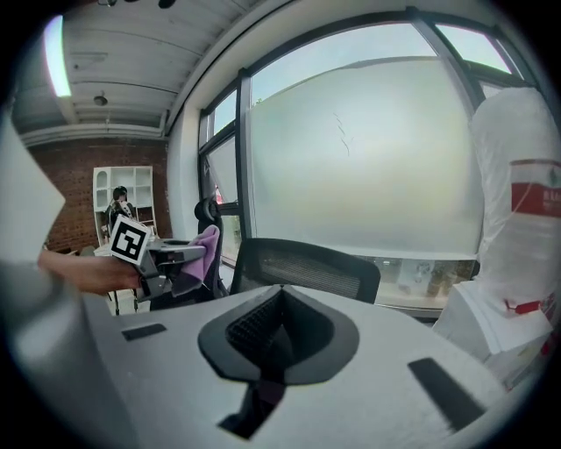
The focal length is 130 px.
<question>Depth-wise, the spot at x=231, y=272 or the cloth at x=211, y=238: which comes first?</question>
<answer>the cloth at x=211, y=238</answer>
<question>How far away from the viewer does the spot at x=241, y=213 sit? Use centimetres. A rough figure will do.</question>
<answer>about 111 cm</answer>
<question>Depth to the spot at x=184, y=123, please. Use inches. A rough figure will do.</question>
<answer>about 50 in</answer>
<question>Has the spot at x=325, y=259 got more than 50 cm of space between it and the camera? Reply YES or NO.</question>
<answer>NO</answer>
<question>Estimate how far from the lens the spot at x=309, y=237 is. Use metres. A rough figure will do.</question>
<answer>about 0.90 m</answer>
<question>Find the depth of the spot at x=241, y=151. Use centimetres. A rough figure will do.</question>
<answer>about 103 cm</answer>
